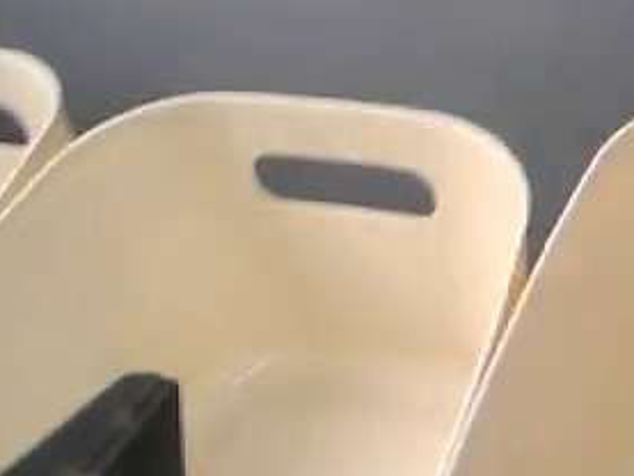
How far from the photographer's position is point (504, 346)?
1.007ft

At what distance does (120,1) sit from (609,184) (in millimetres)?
627

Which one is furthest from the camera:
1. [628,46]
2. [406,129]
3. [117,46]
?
[117,46]

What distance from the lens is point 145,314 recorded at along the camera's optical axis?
18.22 inches

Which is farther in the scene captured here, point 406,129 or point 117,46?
point 117,46

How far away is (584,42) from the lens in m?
0.752

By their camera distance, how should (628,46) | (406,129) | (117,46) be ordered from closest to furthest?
(406,129) → (628,46) → (117,46)

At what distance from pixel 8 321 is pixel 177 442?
299 millimetres

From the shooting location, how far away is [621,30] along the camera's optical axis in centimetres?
73.4

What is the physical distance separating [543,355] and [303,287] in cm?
17.4

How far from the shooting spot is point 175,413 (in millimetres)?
118

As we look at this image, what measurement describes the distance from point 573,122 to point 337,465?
16.72 inches

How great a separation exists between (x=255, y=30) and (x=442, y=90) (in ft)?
0.502

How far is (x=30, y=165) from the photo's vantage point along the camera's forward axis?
0.425 m

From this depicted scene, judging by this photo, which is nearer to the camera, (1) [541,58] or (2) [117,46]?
(1) [541,58]

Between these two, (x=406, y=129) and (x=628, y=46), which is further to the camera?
(x=628, y=46)

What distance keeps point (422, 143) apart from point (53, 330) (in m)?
0.148

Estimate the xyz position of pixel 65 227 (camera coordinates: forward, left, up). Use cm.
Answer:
(42.3, 8.9, 0.4)

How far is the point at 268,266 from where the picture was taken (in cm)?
48.1

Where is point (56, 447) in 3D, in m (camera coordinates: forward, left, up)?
(0.103, 0.022, -0.018)

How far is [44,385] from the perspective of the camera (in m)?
0.424

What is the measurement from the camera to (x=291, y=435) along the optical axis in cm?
48.3

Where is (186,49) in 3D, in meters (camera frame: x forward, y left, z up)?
(0.920, 0.104, 0.152)
